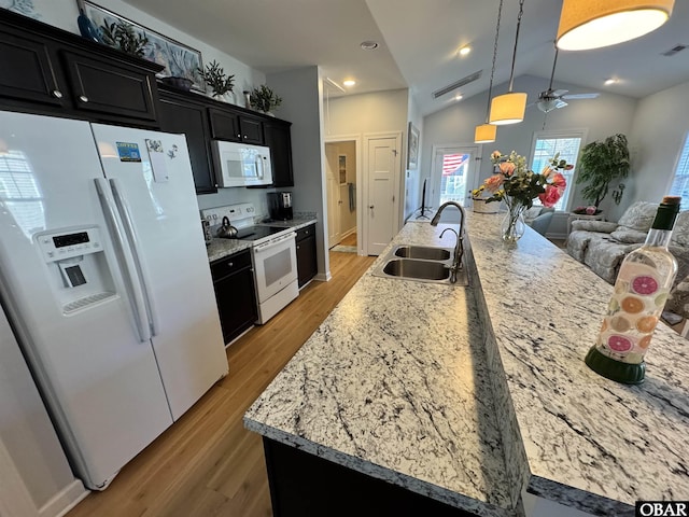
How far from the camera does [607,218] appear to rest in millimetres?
5742

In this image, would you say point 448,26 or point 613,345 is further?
point 448,26

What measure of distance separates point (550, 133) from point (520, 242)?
5634 mm

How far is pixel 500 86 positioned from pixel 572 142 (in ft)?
6.28

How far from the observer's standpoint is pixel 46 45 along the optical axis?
1.24 meters

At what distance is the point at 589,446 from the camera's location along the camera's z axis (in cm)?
45

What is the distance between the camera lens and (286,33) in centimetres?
238

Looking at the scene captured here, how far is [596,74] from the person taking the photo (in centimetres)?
477

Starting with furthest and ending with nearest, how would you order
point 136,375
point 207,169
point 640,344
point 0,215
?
1. point 207,169
2. point 136,375
3. point 0,215
4. point 640,344

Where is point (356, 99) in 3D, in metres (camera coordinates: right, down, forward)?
(0.20, -2.52, 4.32)

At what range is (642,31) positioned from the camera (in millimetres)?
981

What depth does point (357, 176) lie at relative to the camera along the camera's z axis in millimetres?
4730

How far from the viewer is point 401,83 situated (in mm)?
3799

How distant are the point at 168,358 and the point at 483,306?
1.68 meters

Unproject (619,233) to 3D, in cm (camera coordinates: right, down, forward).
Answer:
(410, -38, 405)

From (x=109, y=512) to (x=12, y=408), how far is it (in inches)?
26.5

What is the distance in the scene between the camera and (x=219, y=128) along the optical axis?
2445 mm

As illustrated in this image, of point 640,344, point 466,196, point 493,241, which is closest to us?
point 640,344

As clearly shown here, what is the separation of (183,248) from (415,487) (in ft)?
5.24

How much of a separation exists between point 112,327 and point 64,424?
0.44m

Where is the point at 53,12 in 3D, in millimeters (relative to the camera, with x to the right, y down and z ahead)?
(-1732, -1463, 1616)

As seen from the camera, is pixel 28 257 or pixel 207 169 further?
pixel 207 169
